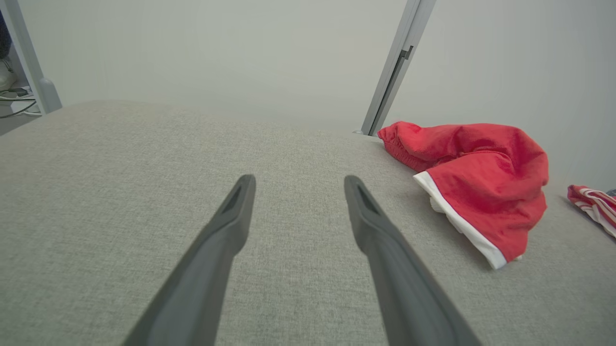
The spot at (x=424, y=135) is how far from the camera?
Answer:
Approximately 0.338 m
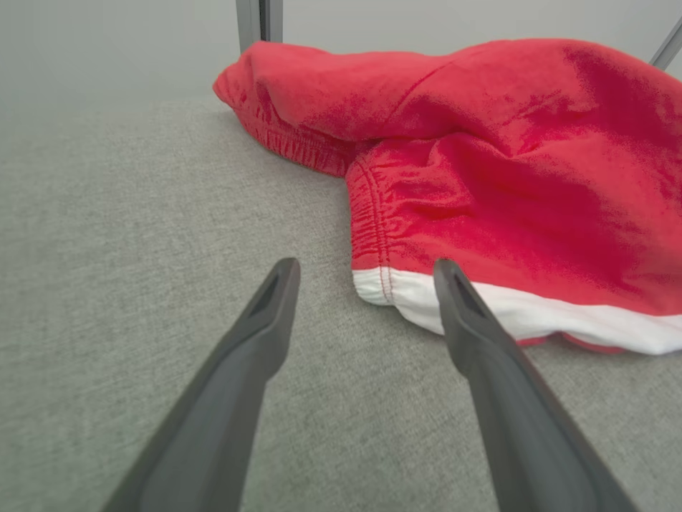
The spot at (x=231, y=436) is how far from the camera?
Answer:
Approximately 0.065 m
